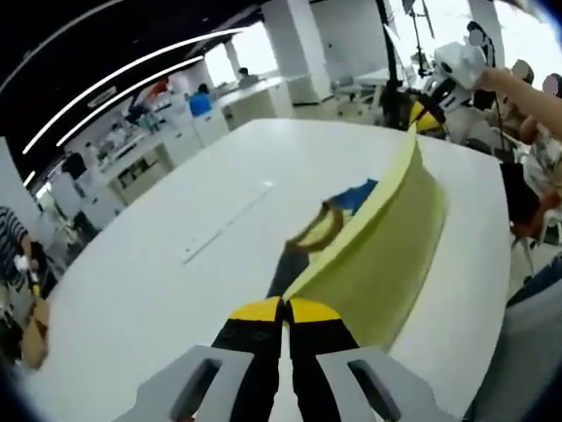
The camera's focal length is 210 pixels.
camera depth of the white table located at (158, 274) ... 40.2cm
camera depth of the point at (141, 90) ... 415.4cm
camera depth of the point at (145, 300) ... 35.0cm
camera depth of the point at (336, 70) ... 352.5cm
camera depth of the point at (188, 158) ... 211.1cm
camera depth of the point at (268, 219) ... 44.1cm
